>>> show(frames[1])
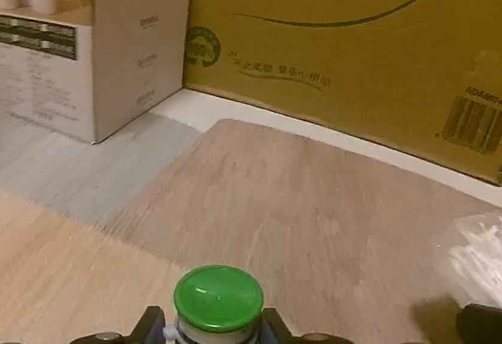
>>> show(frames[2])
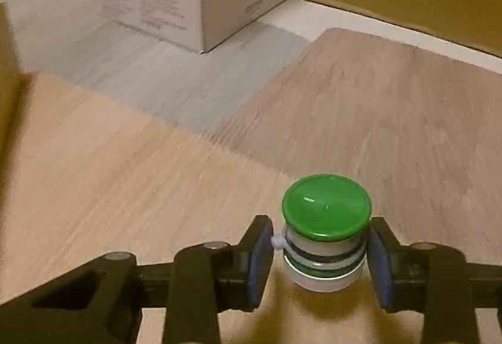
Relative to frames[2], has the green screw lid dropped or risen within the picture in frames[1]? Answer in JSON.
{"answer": "dropped"}
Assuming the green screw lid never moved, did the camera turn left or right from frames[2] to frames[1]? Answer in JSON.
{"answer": "right"}
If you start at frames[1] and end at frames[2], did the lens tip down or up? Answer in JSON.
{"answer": "down"}
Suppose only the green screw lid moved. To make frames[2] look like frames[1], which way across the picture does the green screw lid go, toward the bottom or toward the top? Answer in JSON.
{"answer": "toward the bottom"}
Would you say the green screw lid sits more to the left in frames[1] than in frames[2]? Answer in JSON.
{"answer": "yes"}
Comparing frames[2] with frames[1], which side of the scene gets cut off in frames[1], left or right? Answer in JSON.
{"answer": "left"}
